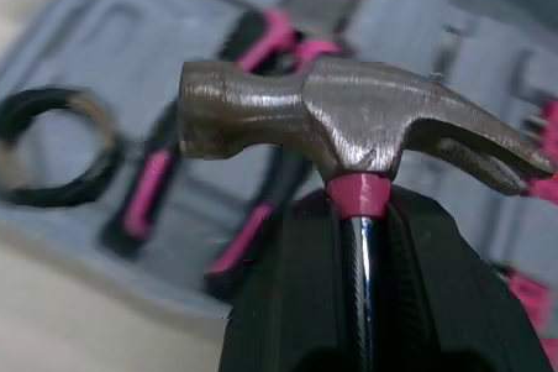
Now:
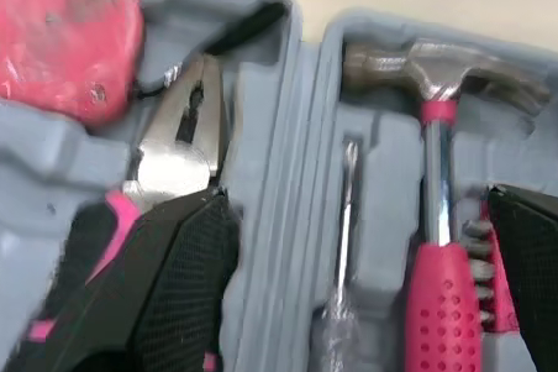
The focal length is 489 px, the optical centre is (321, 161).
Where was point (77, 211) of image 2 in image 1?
[239, 16]
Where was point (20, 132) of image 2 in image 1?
out of view
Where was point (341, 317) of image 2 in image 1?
hidden
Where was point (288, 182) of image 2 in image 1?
[396, 43]
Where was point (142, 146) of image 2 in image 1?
out of view
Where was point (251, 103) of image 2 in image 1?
out of view
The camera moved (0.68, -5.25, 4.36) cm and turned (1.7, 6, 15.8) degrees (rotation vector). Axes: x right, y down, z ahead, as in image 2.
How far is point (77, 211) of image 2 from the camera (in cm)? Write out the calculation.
In image 1: (239, 16)
Lens distortion: small
Without the rotation = (239, 16) rotated by (-1.7, -6, -15.8) degrees = (151, 63)
Parallax in y = 63 − 211 = -148 px
Pixels from centre = 63 − 161 = -98 px
Depth = (focal length × move down − pixels from centre × move ahead) / parallax = (489 × (-5.25) − (-98) × 4.36) / (-148) = (-2567.25 − (-427.28)) / (-148) = -2139.97 / (-148) = 14.5 cm
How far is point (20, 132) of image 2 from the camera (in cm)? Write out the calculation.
In image 1: out of view, so can't triangulate
Depth by eye ≈ 15.1 cm
